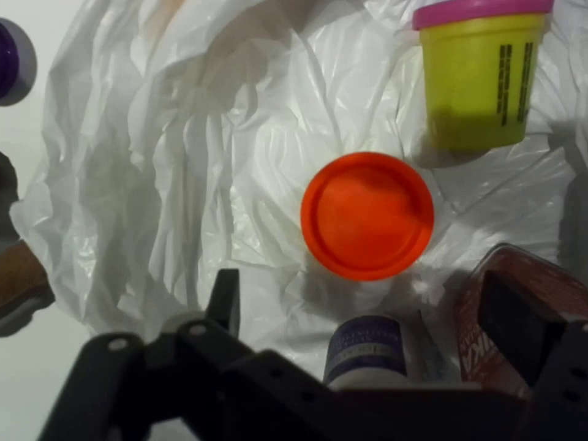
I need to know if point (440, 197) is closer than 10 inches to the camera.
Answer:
yes
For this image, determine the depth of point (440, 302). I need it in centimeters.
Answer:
22.1 centimeters
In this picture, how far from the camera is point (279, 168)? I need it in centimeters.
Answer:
22.8 centimeters
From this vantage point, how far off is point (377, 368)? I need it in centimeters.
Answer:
18.2 centimeters
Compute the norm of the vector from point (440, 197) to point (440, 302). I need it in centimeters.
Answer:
5.1 centimeters
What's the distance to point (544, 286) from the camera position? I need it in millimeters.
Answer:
167 millimeters
